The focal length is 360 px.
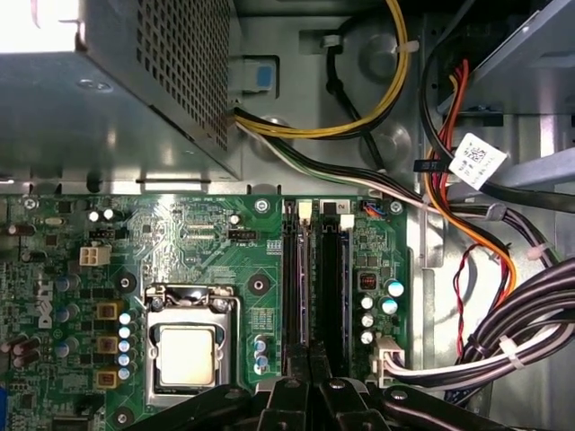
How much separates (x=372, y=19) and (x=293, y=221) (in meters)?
0.127

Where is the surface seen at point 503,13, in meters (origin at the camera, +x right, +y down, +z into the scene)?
(0.081, -0.077, 0.131)

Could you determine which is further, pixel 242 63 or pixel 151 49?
pixel 242 63

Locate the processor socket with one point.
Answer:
[185, 350]

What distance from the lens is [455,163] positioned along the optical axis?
123 mm

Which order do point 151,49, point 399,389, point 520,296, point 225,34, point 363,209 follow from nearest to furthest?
point 151,49, point 399,389, point 520,296, point 225,34, point 363,209

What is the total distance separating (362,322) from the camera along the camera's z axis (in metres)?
0.180

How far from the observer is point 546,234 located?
0.679ft

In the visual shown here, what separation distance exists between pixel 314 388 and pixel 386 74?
0.569 feet

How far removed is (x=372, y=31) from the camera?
0.206m

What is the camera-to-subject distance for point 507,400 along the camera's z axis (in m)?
0.201

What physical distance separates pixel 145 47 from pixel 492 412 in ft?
0.799

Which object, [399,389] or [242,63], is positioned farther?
[242,63]

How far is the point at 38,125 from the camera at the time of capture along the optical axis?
9.7 cm

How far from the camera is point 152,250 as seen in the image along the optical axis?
19.7 cm

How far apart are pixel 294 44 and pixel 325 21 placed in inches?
0.89

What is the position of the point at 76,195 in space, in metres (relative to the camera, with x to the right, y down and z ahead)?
(-0.119, -0.014, 0.202)

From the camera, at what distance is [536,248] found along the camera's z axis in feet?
0.485
